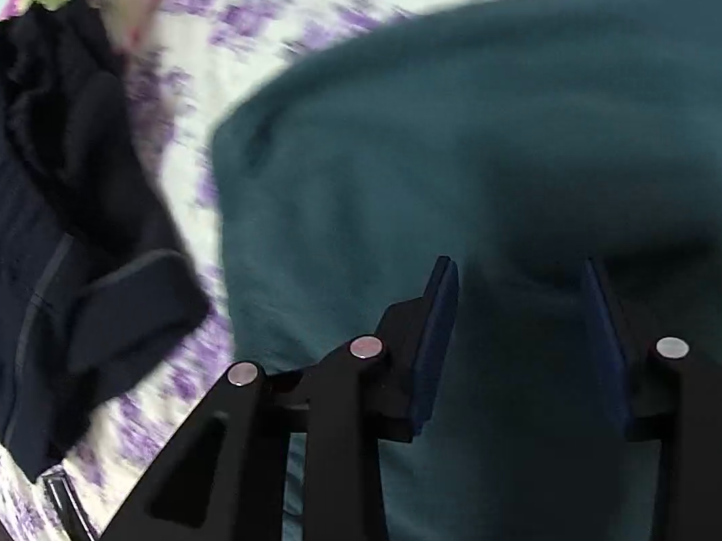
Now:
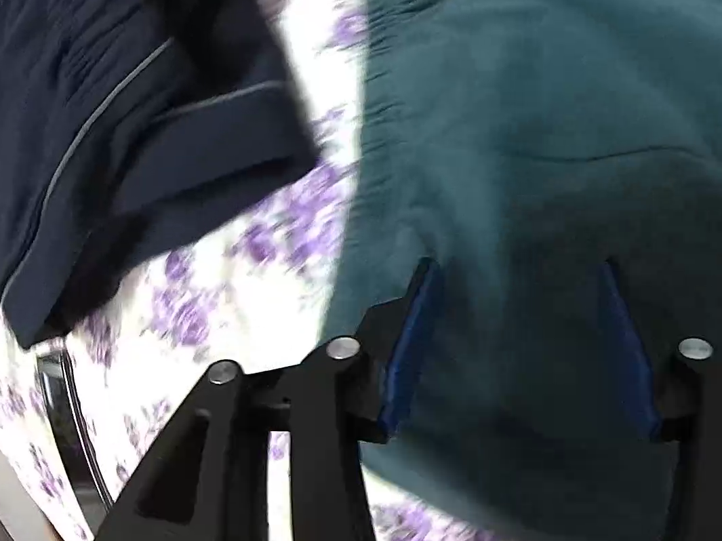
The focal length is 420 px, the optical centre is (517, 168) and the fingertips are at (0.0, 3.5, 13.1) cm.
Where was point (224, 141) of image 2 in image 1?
[132, 308]
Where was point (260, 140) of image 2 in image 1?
[159, 303]
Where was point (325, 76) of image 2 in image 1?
[199, 233]
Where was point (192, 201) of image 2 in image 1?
[122, 359]
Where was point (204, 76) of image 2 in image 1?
[107, 249]
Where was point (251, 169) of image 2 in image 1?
[159, 327]
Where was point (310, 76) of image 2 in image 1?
[189, 232]
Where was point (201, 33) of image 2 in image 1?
[95, 212]
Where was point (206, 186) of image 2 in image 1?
[130, 348]
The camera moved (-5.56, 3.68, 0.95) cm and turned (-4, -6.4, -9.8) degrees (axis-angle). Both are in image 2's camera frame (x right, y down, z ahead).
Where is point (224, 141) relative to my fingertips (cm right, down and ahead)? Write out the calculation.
Match in image 1: (132, 308)
Lens distortion: too large to triangulate
Estimated depth ~ 13.9 cm
Right of the camera ~ -11.9 cm
Down from the camera ~ -1.1 cm
From the fingertips = (right, down, depth) - fingertips = (-11.9, -1.1, 13.9) - (0.0, 3.5, 13.1) = (-11.9, -4.6, 0.8) cm
Is that point where the fingertips would close? no
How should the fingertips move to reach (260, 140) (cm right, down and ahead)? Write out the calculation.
Match in image 1: (159, 303)
Lens distortion: too large to triangulate
Estimated depth ~ 14.8 cm
Right of the camera ~ -10.5 cm
Down from the camera ~ -1.1 cm
From the fingertips = (right, down, depth) - fingertips = (-10.5, -1.1, 14.8) - (0.0, 3.5, 13.1) = (-10.5, -4.6, 1.7) cm
Is that point where the fingertips would close? no
